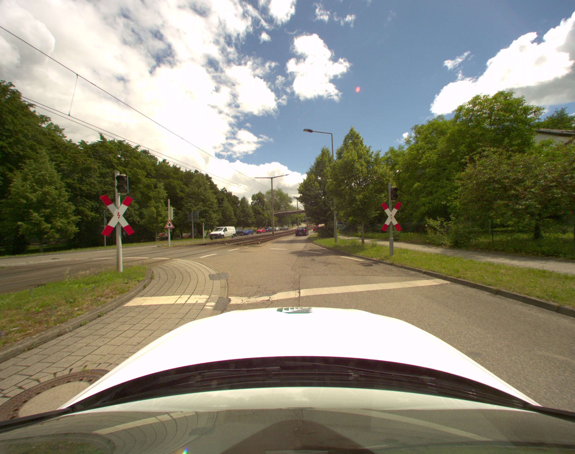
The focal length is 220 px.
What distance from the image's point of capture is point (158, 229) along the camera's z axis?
26815 mm

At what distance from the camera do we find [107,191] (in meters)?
25.7

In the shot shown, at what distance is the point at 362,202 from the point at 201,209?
98.3 feet

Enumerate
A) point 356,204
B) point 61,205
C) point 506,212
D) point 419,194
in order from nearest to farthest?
point 506,212 → point 356,204 → point 419,194 → point 61,205

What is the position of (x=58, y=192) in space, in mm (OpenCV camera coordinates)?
(-19892, -2752, 18357)

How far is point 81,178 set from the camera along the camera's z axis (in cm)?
2265

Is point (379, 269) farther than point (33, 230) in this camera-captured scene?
No

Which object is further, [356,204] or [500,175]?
[356,204]

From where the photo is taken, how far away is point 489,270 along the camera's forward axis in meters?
5.86

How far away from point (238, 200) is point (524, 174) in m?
65.6

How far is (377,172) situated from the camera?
1246 centimetres

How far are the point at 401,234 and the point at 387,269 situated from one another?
41.4 feet

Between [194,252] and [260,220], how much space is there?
5073 cm

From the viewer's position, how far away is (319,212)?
71.4ft

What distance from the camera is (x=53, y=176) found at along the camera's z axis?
18.5m

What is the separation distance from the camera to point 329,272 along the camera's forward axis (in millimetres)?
7165

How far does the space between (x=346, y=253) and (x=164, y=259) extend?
9.31m

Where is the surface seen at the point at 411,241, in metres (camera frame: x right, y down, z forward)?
(7.63, 0.98, 13.71)

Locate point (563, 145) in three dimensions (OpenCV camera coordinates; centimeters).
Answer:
(1031, -299, 815)

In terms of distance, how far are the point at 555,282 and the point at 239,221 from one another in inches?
2101

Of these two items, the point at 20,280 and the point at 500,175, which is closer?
the point at 20,280

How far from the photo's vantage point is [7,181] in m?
19.7

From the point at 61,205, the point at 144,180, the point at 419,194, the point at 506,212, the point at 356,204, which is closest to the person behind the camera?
the point at 506,212
